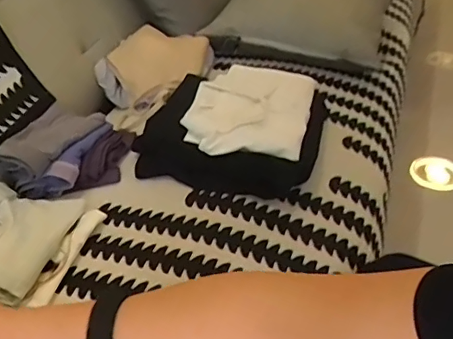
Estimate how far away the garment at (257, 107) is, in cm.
83.7
